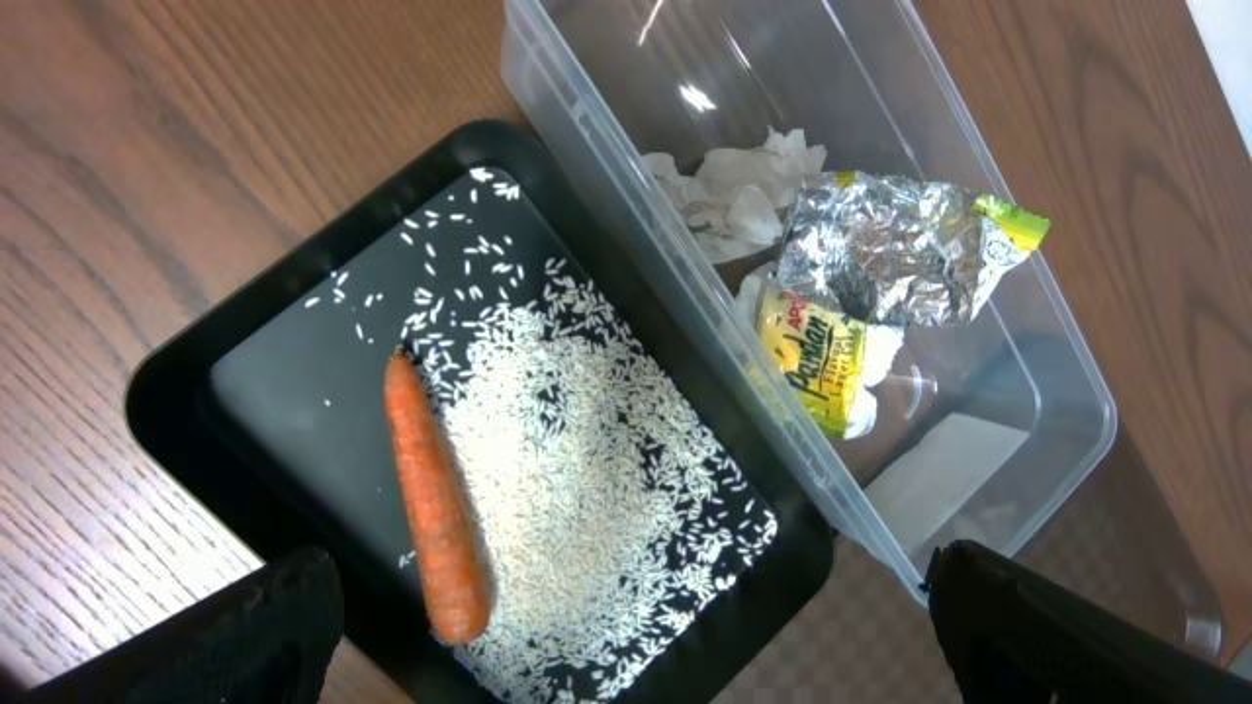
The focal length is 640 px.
Q1. Exceeds 1.2 centimetres in width: the carrot?
A1. Yes.

Q2. What is the depth value of the rice?
A2. 31.1 centimetres.

Q3. How long is the carrot, as best you can tell?
A3. 12.9 centimetres.

Q4. How far from the camera would you say the carrot is?
A4. 27.2 centimetres.

Q5. The black tray at [294, 382] to the rice at [568, 487], how far?
A5. 13.2 centimetres.

